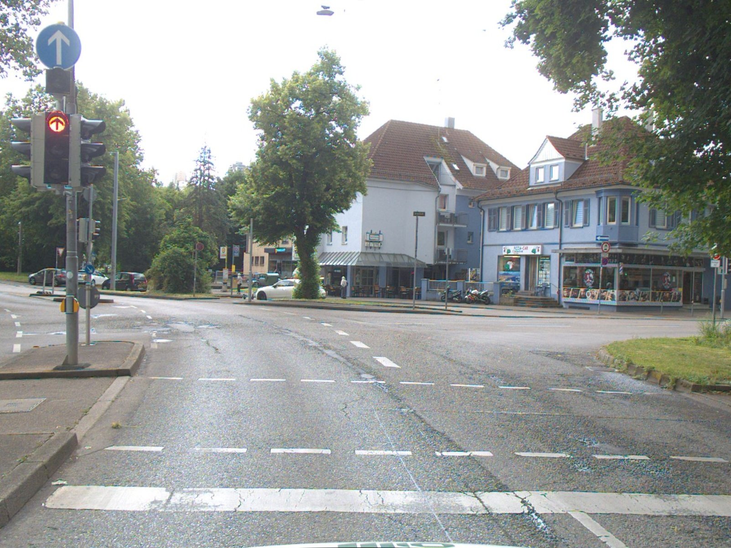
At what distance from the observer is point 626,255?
4395 centimetres

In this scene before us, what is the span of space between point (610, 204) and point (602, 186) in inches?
43.8

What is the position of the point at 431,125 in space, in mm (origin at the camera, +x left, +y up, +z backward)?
(-5909, 12574, -65711)

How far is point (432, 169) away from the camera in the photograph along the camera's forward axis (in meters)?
64.0

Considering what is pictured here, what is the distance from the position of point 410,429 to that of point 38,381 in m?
5.57

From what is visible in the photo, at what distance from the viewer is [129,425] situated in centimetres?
705

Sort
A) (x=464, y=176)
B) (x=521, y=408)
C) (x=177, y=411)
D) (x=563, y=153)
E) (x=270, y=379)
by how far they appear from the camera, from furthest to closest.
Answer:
(x=464, y=176), (x=563, y=153), (x=270, y=379), (x=521, y=408), (x=177, y=411)

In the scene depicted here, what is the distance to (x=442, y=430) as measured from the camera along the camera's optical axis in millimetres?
7256

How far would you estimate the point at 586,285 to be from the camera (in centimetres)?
4801

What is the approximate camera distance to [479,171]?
63.2 meters

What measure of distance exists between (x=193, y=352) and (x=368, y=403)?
18.7 feet

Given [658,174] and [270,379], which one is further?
[658,174]

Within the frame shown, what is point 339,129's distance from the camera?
3592 cm

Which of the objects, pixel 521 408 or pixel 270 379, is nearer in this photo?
pixel 521 408

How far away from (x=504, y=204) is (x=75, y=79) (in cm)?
4505

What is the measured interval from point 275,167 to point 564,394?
26.2 m

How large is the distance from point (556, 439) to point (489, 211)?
159 feet

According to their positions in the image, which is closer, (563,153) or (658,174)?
(658,174)

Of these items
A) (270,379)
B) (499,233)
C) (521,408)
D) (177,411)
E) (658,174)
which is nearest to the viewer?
(177,411)

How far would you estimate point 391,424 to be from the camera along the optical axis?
7.59 meters

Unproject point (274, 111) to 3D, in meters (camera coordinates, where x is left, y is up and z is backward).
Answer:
(4.44, 7.59, -36.11)

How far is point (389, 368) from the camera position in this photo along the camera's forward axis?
11.9m

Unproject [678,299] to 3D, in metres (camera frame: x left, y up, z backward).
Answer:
(-19.39, -1.51, -45.97)
